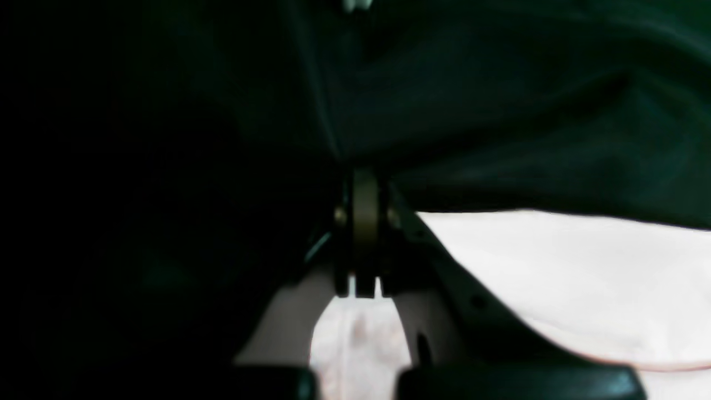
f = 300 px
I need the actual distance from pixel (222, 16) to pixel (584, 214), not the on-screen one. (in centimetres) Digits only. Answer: 25
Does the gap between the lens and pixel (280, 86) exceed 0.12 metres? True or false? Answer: true
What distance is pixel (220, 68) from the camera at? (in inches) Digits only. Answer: 7
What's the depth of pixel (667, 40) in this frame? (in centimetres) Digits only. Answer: 19
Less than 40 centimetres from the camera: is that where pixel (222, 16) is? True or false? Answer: true
